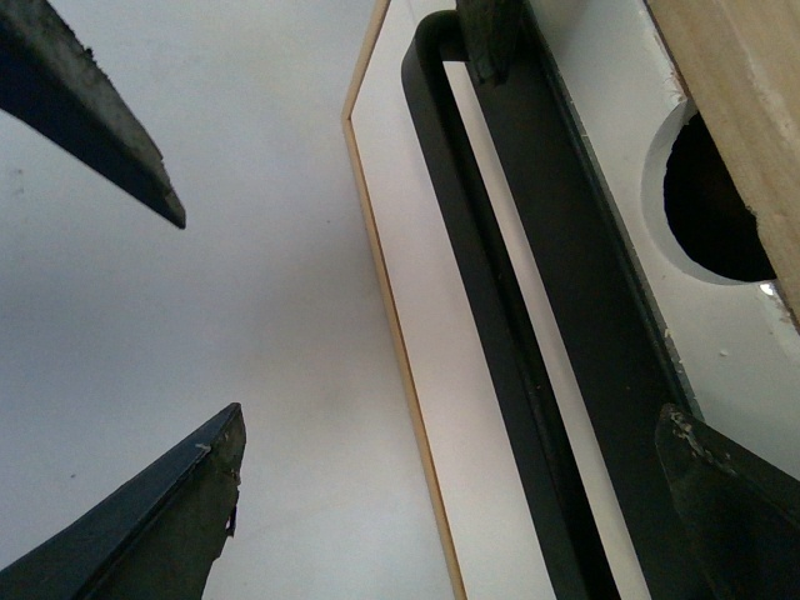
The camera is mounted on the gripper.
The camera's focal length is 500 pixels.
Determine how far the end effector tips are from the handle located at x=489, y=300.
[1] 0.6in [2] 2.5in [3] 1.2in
3
